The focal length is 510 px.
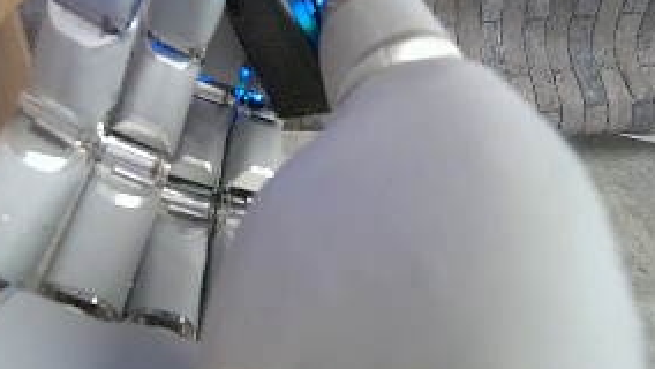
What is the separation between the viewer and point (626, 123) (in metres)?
0.596

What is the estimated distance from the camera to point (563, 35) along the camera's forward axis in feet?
1.905

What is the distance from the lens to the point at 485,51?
56.0 centimetres

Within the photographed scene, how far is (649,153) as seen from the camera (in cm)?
66.3
